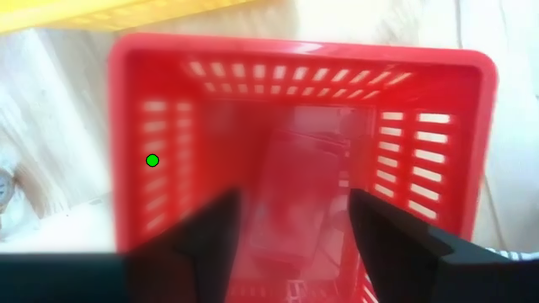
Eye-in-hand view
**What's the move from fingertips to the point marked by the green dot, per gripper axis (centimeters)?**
5.2 centimetres left, 1.9 centimetres up and 0.6 centimetres back, gripper frame.

